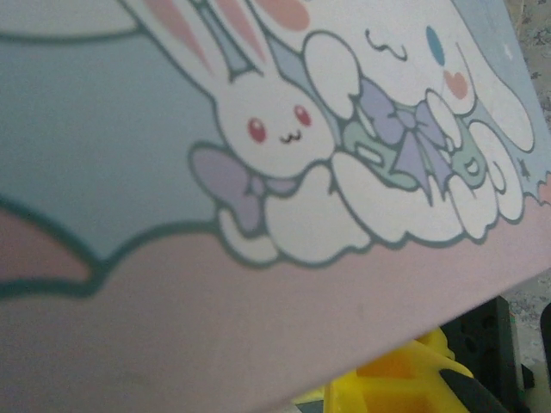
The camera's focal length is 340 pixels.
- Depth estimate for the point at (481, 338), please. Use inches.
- Maybe 5.6 in.
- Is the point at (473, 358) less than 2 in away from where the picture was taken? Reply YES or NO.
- NO
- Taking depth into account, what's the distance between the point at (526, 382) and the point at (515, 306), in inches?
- approx 23.0 in
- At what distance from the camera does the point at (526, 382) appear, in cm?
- 13.4 cm or so.
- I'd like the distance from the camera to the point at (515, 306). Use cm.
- 60.5 cm from the camera.
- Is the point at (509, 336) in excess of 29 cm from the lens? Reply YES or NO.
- NO
